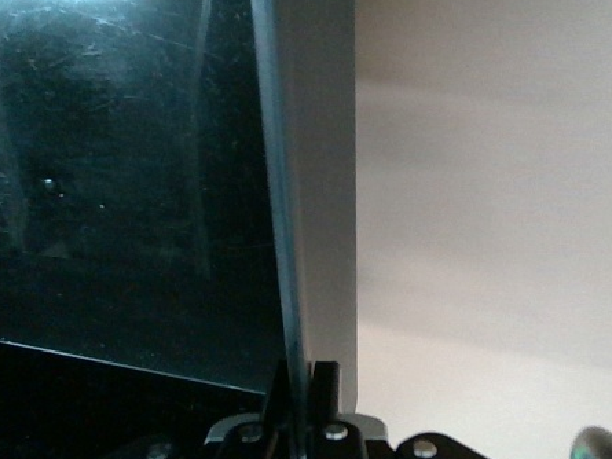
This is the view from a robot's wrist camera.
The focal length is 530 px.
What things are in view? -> A scratched dark glossy panel, a grey edge, a pale surface and black gripper fingers.
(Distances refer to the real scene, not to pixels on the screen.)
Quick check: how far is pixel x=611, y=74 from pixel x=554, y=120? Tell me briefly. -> 0.032 meters or so.
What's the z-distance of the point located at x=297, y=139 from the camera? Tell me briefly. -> About 0.123 meters.
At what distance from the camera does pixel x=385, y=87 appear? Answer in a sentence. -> I'd say 0.270 meters.
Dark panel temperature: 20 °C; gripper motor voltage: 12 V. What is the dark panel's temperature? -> The dark panel's temperature is 20 °C.
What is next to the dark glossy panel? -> A grey edge runs along the right side of the dark glossy panel.
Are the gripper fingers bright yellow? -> No, the gripper fingers are black.
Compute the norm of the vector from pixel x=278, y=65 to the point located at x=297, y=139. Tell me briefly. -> Roughly 0.021 meters in a straight line.
